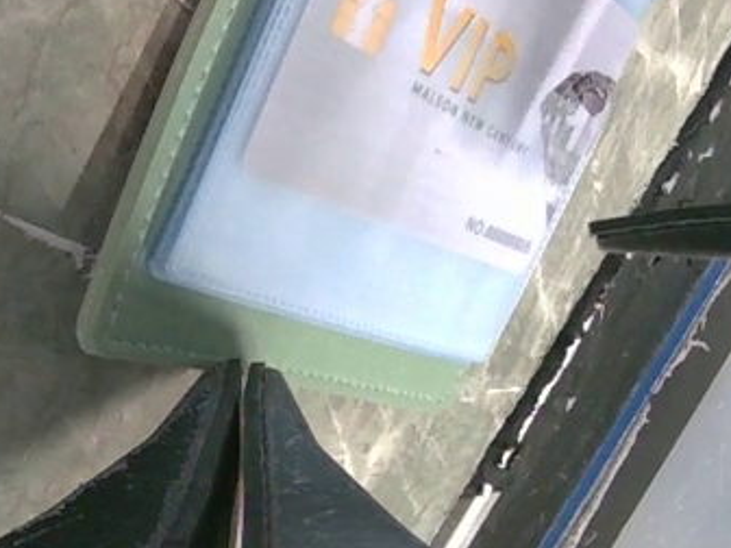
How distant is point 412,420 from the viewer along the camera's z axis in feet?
0.717

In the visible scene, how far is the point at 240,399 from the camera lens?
134mm

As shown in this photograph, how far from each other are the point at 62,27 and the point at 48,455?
67mm

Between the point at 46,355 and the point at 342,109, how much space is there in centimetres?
5.7

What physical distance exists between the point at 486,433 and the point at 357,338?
0.093 m

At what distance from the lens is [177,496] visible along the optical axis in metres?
0.090

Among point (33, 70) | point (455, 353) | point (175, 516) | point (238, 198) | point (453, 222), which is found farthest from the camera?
point (455, 353)

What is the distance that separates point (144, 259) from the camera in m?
0.130

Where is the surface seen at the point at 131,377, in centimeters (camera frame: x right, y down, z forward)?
(-3.8, 1.6, 14.7)

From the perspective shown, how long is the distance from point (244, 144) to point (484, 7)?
0.048 meters

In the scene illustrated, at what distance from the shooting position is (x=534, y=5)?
6.38 inches

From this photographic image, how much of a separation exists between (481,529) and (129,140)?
0.603ft

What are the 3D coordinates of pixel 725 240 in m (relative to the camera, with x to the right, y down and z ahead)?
(0.050, -0.005, 0.137)

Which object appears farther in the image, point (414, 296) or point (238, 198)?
point (414, 296)

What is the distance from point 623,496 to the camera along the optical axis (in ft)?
1.106

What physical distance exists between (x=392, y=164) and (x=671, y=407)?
0.213 m

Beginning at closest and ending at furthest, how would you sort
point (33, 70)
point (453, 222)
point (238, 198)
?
point (33, 70)
point (238, 198)
point (453, 222)

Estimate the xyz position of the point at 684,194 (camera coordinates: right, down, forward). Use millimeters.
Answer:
(89, -22, 273)

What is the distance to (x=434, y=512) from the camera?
9.77 inches

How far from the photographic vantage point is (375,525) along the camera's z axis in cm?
8.5

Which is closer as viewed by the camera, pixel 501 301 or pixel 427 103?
pixel 427 103

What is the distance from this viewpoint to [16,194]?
119 mm

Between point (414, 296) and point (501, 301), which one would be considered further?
point (501, 301)
